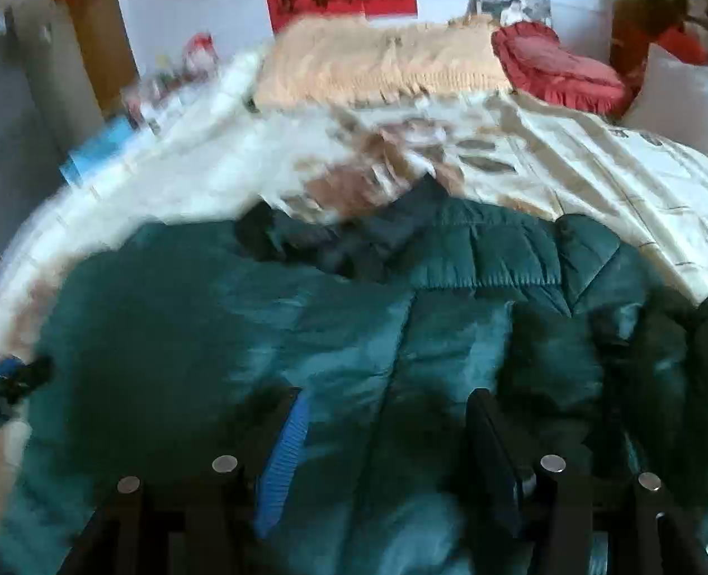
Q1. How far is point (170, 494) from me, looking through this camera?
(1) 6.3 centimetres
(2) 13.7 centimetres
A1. (1)

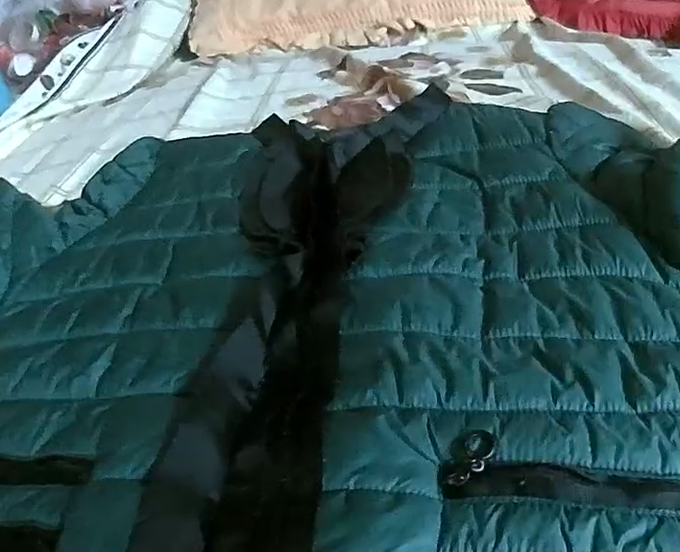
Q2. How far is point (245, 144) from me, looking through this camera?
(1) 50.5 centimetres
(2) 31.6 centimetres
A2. (1)

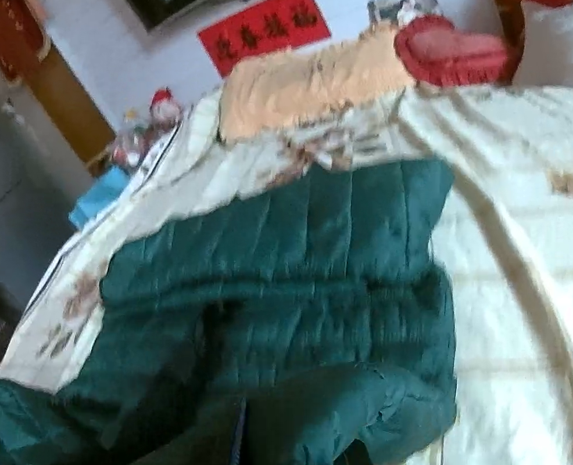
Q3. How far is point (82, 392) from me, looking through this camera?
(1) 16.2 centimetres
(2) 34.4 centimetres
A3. (2)

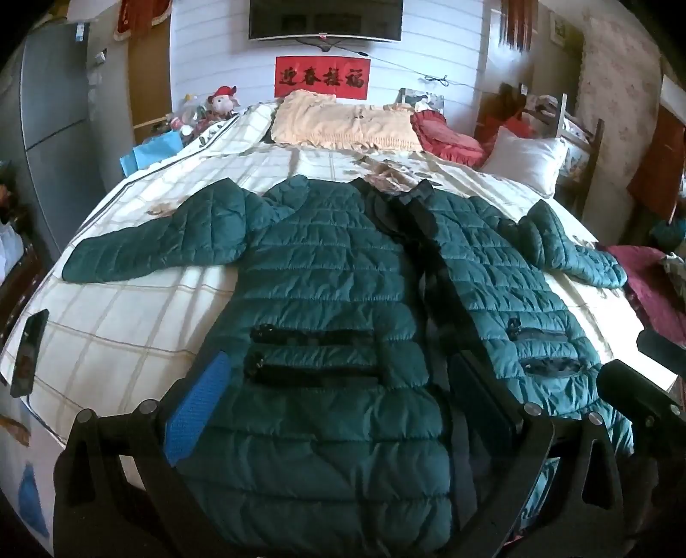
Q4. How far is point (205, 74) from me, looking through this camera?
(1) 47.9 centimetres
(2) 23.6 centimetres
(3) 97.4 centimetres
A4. (3)

